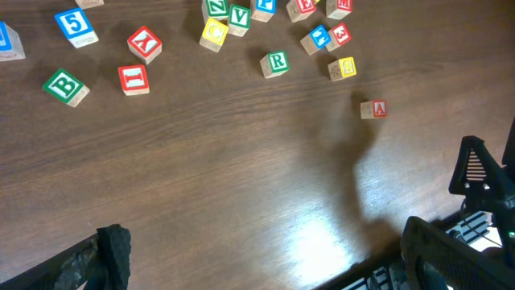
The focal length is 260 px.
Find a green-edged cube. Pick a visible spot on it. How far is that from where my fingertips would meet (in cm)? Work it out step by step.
Where the fingertips would meet: at (255, 238), depth ≈ 9.5 cm
Green-edged cube: at (63, 85), depth ≈ 29.7 cm
Forward = object depth − fingertip depth = 29.7 − 9.5 = 20.2 cm
Right of the fingertips ≈ -22.2 cm
Down from the fingertips ≈ -10.2 cm
Total distance = √(forward² + right² + down²) = √(20.2² + (-22.2)² + (-10.2)²) = 31.7 cm
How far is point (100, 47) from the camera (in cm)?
33.6
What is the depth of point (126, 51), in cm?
34.7
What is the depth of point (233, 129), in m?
0.398
